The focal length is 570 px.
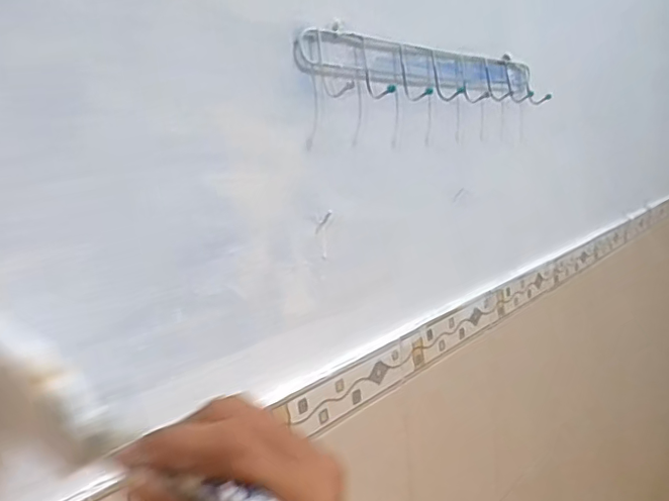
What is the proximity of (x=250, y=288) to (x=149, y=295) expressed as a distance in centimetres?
7.9

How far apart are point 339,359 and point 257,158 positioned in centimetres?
19.0

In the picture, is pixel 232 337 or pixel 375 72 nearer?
pixel 232 337

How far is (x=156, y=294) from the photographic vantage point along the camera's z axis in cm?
37.3

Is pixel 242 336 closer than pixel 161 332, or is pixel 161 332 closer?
pixel 161 332

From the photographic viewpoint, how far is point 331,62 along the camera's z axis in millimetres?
478

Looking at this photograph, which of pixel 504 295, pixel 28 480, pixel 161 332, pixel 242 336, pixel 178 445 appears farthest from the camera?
pixel 504 295

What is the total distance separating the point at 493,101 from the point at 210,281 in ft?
1.451

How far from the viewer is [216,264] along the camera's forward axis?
0.404 metres

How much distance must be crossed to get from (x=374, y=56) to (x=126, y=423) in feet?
1.226

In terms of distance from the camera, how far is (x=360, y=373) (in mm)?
518

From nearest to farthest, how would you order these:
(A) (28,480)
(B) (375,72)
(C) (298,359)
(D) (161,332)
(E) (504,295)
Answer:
(A) (28,480) < (D) (161,332) < (C) (298,359) < (B) (375,72) < (E) (504,295)

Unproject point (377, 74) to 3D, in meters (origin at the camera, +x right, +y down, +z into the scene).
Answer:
(0.040, -0.164, 0.526)

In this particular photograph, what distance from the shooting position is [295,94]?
451 mm

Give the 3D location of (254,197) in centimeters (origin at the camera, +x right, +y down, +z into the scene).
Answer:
(-6.0, -4.0, 42.5)

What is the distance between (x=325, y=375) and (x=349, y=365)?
0.100 feet

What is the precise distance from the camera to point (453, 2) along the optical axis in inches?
29.79

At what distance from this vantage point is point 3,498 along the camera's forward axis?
290 mm

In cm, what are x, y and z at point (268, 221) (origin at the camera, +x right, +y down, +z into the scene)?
(-5.1, -2.2, 43.7)

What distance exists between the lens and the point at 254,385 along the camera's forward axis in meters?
0.413

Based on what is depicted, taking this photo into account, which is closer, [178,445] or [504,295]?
[178,445]

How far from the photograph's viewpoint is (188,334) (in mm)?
384

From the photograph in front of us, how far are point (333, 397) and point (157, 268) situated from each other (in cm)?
20.0
